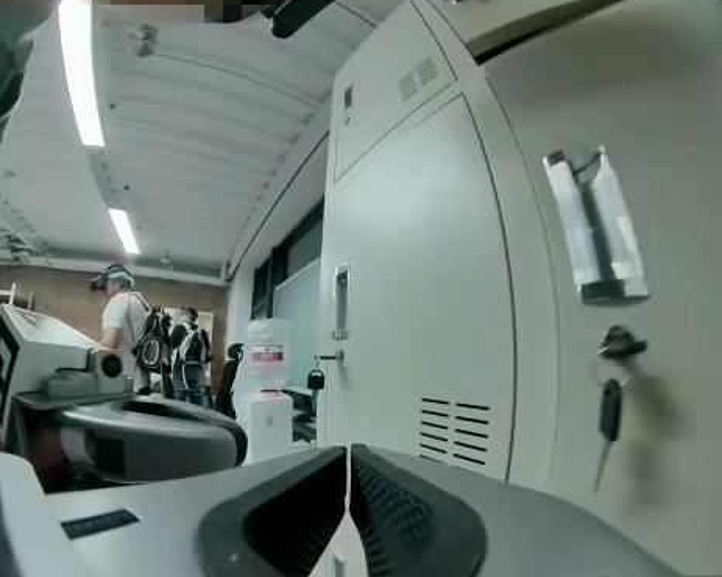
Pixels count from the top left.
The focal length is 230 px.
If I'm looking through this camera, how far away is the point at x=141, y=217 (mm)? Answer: 2423 millimetres from the camera.
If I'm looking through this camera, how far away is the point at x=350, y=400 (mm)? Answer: 281 millimetres from the camera.
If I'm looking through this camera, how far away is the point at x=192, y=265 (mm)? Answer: 3717 millimetres from the camera.
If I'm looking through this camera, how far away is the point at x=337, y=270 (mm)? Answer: 359 millimetres from the camera.
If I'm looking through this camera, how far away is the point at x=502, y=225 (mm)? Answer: 175 millimetres from the camera.
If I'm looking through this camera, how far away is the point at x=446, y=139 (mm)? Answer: 233 millimetres from the camera.
